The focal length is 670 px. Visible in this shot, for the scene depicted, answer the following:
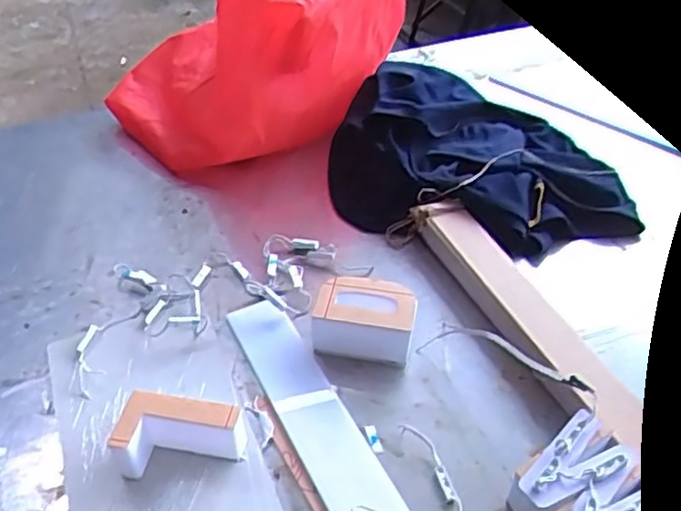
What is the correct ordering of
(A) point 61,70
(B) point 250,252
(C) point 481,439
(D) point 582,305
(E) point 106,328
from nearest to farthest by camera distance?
1. (C) point 481,439
2. (E) point 106,328
3. (B) point 250,252
4. (D) point 582,305
5. (A) point 61,70

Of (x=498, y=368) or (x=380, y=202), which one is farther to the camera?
(x=380, y=202)

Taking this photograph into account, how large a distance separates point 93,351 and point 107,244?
0.15 metres

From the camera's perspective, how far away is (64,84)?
8.366ft

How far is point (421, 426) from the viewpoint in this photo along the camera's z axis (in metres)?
0.52

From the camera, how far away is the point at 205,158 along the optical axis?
2.504 ft

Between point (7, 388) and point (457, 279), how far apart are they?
0.40 metres

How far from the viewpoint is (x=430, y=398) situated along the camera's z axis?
0.54m

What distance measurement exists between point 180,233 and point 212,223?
0.116 ft

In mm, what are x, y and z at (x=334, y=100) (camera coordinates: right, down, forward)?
(-8, -190, 822)

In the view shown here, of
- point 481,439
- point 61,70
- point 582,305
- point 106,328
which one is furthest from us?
point 61,70

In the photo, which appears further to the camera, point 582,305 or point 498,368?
point 582,305

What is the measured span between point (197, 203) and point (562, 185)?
0.39 metres

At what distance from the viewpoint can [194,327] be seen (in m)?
0.57

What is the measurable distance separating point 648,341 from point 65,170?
0.69 metres

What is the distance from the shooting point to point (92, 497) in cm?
47.9

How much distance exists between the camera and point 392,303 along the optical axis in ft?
1.83

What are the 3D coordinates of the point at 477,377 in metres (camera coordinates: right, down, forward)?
(0.114, 0.101, 0.557)

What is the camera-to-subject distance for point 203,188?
751mm

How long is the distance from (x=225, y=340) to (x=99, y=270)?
0.16 meters

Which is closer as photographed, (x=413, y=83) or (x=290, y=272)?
(x=290, y=272)

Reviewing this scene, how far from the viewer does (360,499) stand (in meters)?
0.46

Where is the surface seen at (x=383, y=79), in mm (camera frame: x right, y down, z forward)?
(52, -214, 816)
